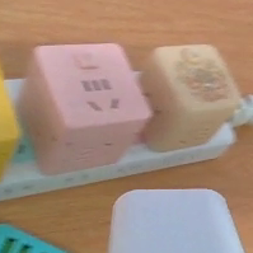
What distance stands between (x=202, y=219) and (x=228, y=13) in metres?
0.484

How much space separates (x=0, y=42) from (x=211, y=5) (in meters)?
0.247

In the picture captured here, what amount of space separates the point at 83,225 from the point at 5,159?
0.300ft

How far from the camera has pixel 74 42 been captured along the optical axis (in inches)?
17.50

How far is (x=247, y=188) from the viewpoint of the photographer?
0.430 m

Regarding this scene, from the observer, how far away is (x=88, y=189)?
1.213 ft

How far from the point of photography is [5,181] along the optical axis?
31.8cm

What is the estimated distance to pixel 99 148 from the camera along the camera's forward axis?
1.050 ft

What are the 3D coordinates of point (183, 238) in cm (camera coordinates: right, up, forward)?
(1.2, -2.3, 9.9)

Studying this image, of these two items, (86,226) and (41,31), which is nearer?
(86,226)

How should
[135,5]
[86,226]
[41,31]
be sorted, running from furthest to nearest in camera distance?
[135,5], [41,31], [86,226]

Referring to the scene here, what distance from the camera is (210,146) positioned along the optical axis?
400mm

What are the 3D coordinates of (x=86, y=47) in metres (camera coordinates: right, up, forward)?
(-0.024, 0.048, 0.321)

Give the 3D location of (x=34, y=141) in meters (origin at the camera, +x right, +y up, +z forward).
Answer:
(-0.057, -0.010, 0.325)

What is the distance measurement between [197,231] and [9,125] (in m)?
0.186

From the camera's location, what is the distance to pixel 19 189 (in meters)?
0.332

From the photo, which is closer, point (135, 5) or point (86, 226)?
point (86, 226)

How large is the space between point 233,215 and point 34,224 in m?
0.166

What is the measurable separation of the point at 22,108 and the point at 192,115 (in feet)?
0.367

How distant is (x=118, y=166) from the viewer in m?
0.360

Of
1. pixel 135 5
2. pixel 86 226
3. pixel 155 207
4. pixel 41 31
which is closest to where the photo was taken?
pixel 155 207

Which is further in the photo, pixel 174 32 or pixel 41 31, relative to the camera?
pixel 174 32

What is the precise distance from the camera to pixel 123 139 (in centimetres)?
32.3
